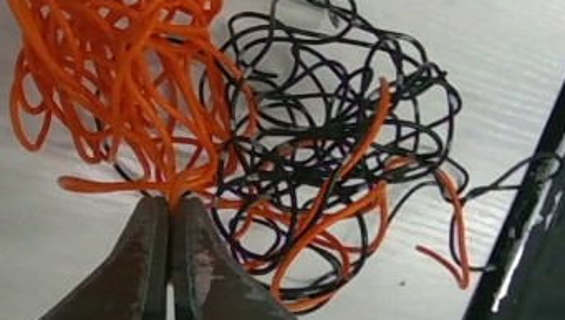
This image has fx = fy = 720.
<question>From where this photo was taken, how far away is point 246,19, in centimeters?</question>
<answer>21.2cm or so.</answer>
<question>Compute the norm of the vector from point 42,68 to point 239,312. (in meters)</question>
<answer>About 0.103m.</answer>
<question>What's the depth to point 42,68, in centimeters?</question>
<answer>It's 16.6cm away.</answer>
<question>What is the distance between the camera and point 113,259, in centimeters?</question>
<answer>Maybe 10.5cm.</answer>
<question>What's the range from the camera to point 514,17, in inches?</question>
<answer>It's 10.0in away.</answer>
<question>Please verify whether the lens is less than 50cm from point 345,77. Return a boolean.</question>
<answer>True</answer>
